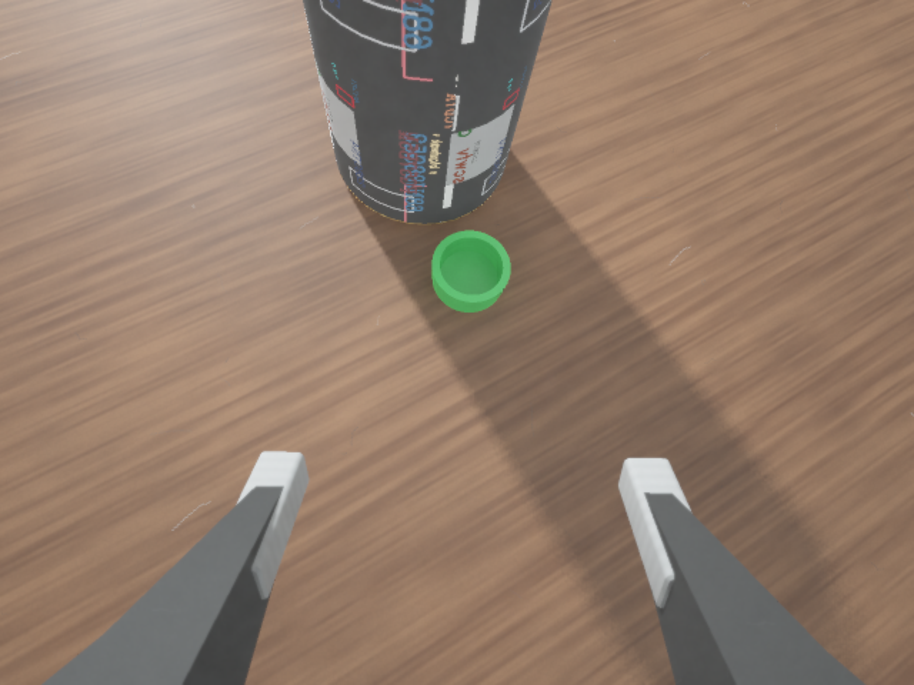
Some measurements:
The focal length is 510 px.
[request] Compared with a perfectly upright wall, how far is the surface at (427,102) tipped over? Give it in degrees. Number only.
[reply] 0
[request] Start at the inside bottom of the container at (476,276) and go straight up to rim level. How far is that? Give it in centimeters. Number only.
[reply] 1
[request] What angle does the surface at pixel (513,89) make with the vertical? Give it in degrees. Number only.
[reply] 1
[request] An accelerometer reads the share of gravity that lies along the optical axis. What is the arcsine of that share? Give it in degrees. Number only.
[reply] 71
